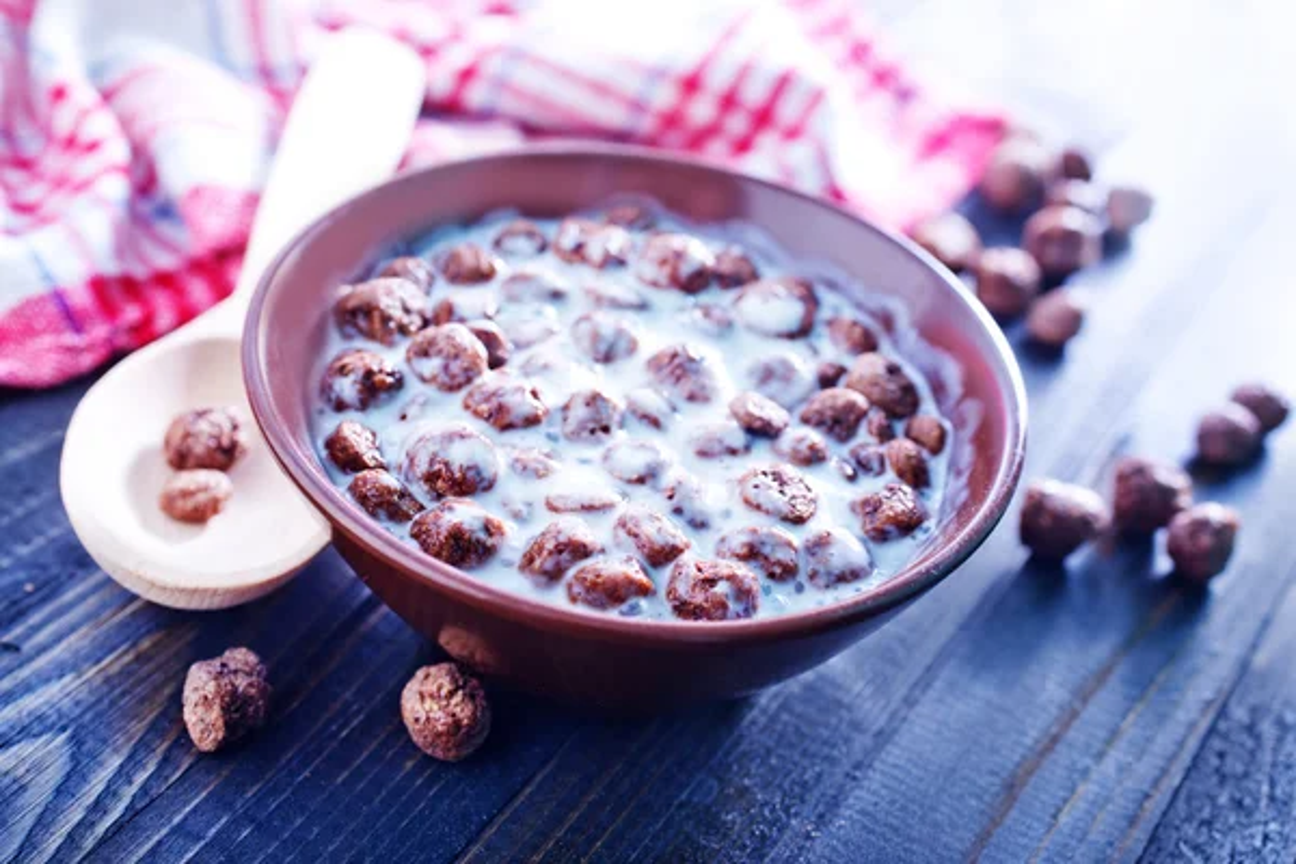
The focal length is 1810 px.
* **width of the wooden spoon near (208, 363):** 4 centimetres
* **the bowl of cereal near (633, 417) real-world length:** 13 centimetres
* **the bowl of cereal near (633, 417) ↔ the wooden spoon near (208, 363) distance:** 8 centimetres
